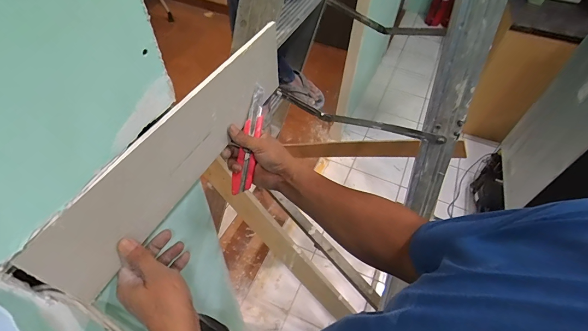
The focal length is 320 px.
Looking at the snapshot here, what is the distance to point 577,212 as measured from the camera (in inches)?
9.97

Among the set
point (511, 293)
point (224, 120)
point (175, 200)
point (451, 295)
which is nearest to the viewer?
point (511, 293)

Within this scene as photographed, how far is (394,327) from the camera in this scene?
0.273 m

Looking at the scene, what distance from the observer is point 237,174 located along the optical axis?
1.733ft

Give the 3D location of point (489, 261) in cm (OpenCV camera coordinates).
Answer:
(16.3, 8.0, 26.3)

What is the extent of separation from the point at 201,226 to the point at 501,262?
0.485 meters

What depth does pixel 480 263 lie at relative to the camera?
0.267m

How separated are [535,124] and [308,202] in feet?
5.003

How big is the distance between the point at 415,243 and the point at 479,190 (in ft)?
5.197

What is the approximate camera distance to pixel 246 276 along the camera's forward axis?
1.454 meters

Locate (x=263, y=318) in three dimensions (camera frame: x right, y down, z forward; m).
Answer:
(-0.130, 0.657, 1.357)

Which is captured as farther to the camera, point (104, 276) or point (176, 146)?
point (176, 146)

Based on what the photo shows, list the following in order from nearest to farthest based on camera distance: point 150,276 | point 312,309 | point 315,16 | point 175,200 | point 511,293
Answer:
point 511,293 < point 150,276 < point 175,200 < point 315,16 < point 312,309

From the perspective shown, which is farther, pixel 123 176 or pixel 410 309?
pixel 123 176

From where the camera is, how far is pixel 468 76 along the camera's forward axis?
47.3 centimetres

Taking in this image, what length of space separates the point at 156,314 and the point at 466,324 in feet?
0.986

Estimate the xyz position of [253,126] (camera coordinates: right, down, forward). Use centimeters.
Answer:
(-6.9, -6.5, 53.6)

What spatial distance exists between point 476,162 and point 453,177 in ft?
0.556

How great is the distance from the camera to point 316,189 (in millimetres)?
508

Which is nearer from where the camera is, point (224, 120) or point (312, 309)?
point (224, 120)

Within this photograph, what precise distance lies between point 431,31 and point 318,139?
138.3 cm

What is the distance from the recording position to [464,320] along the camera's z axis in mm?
228

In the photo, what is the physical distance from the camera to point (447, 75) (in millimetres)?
491
